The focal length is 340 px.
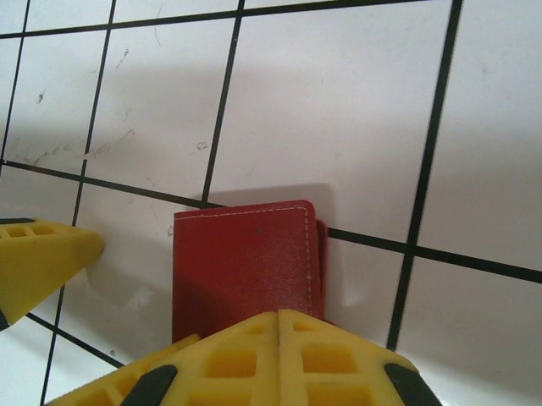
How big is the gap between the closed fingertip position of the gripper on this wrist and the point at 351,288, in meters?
0.053

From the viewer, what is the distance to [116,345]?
192 mm

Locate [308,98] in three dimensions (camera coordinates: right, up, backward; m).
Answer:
(0.017, 0.049, -0.151)

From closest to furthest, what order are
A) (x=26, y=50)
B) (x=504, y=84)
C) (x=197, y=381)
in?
(x=197, y=381)
(x=504, y=84)
(x=26, y=50)

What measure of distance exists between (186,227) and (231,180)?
32mm

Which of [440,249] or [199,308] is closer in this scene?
[440,249]

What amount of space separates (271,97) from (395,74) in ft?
0.183

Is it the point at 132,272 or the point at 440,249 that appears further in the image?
the point at 132,272

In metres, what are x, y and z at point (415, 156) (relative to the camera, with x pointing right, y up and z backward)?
(0.056, 0.019, -0.130)

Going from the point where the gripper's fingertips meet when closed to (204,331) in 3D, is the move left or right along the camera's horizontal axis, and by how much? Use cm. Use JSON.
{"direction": "left", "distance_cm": 3.2}

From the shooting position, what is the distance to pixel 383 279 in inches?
5.18

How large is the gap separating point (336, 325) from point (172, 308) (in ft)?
0.253

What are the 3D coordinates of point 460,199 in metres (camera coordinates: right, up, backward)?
(0.070, 0.003, -0.122)

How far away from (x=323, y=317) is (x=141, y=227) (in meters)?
0.115

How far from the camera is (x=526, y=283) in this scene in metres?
0.112

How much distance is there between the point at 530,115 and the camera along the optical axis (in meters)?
0.114

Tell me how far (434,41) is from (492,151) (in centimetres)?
4.9

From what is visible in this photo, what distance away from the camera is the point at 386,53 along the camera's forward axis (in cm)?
13.7

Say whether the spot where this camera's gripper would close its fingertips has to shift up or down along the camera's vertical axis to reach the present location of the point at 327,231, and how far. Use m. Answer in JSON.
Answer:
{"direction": "up", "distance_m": 0.024}

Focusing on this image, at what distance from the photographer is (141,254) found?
0.188 m

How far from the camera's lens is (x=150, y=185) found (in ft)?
0.620

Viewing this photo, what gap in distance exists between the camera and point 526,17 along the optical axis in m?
0.117

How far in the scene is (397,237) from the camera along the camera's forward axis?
13.0cm

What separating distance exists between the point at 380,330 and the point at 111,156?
17.8 cm

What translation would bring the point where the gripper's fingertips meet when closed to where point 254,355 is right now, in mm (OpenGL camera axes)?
(-5, 3, 24)

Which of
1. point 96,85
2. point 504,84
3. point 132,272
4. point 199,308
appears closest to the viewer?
point 504,84

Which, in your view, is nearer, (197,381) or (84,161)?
(197,381)
